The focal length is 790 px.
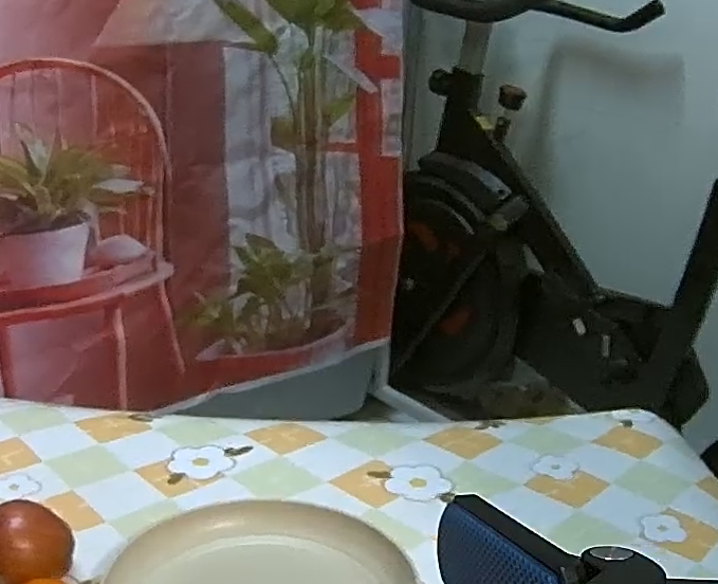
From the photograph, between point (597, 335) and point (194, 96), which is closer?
point (194, 96)

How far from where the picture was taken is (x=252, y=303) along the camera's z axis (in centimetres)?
138.8

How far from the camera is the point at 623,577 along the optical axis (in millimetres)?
88

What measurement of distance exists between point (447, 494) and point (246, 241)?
2.693ft

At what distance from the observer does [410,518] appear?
57.8 centimetres

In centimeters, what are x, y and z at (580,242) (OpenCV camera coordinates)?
(49.3, -10.9, 169.9)

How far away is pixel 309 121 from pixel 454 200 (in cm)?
35.1

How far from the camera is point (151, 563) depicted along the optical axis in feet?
1.61

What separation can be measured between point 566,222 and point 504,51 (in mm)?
413

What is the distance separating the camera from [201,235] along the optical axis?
1281 mm

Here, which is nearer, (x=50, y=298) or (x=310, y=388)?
(x=50, y=298)

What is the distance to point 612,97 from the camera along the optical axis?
1567mm

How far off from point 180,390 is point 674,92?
1.11m

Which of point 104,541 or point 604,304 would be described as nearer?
point 104,541

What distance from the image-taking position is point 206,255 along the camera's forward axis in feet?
4.26

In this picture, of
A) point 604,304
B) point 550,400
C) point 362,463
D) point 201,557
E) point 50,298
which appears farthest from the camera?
point 550,400

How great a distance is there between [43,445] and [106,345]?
1.894 feet

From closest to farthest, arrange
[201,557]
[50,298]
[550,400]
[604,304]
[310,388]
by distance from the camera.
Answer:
[201,557] < [50,298] < [604,304] < [310,388] < [550,400]

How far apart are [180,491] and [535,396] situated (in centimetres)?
120.8

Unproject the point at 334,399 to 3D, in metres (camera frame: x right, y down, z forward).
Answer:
(-0.048, 0.219, 1.612)

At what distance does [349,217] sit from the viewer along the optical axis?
148.3 cm

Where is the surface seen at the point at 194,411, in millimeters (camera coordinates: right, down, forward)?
(-289, 211, 1363)

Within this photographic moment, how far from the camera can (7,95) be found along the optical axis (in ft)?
3.26
